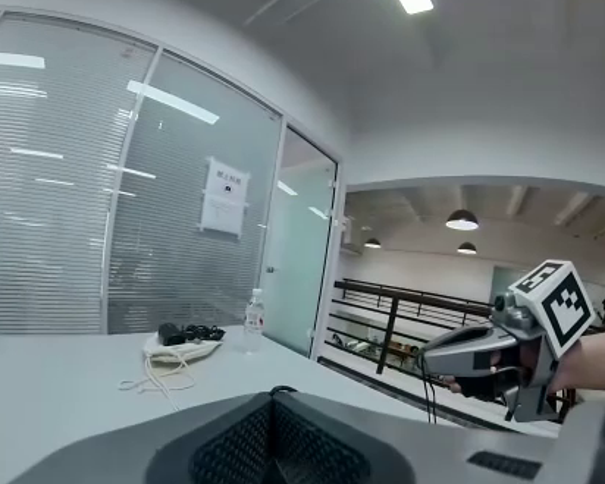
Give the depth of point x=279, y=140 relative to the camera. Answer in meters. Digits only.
1.85

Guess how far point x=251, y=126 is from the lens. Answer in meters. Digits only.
1.63

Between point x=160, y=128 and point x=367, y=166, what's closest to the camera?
point x=160, y=128

